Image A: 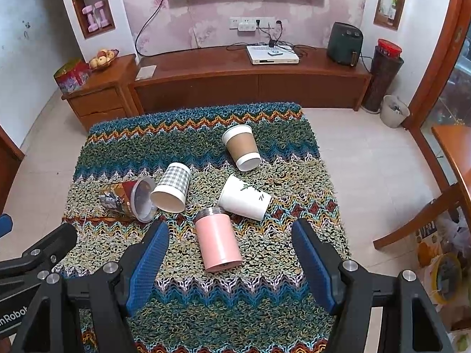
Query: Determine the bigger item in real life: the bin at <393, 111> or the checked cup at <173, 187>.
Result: The bin
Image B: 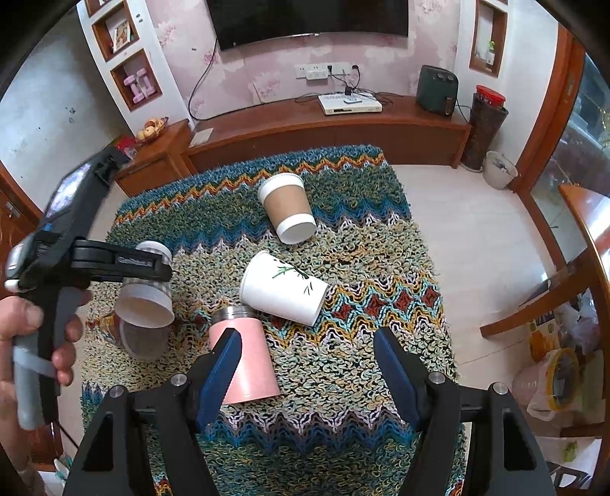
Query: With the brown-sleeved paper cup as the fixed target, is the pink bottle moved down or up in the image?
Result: Up
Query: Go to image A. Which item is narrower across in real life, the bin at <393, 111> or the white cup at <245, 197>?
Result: The white cup
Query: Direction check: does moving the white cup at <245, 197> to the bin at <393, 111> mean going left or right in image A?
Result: Right
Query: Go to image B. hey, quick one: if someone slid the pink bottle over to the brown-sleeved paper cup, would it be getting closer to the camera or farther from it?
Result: Farther
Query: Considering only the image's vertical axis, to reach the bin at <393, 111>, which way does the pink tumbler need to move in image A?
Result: Up
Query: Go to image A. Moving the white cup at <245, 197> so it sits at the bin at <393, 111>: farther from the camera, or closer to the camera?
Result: Farther
